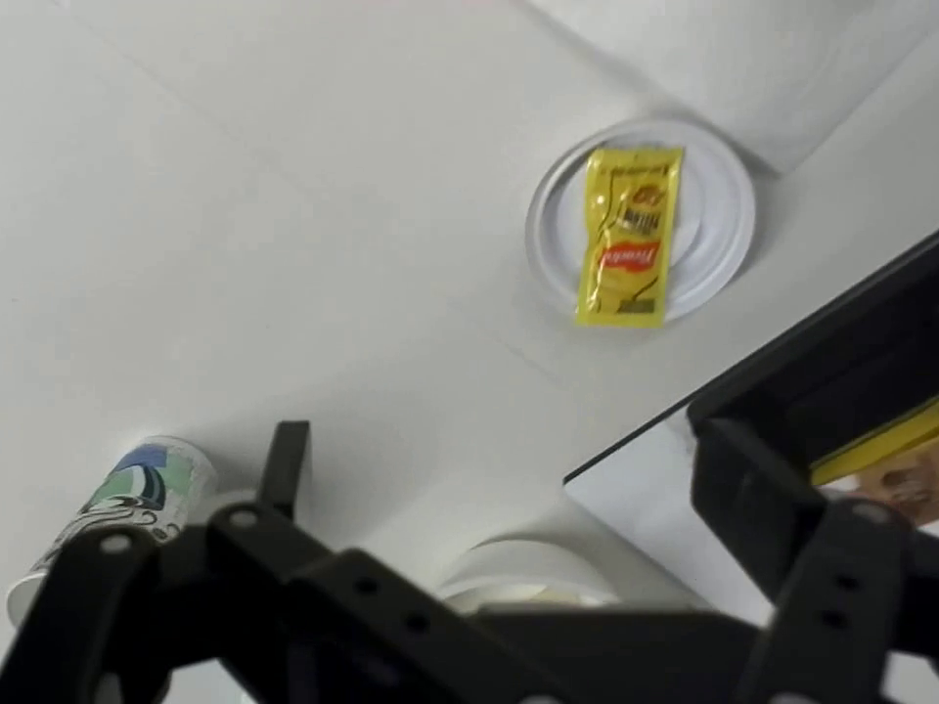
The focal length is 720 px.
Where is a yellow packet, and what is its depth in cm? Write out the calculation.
Location: (631, 235)
Edges: (620, 326), (636, 147)
Size in the image = √((636 - 620)² + (326 - 147)²) = 180 px
Physical size ≈ 7.9 cm
Distance from the camera = focal length · physical size / size in the image = 720 · 7.9 / 180 = 31.6 cm
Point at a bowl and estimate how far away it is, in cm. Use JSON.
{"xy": [524, 558], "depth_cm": 40.5}
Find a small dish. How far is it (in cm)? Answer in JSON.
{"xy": [704, 254], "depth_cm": 31.7}
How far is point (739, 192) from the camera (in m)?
0.298
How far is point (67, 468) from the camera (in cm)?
46.3
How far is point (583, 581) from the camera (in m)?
0.392
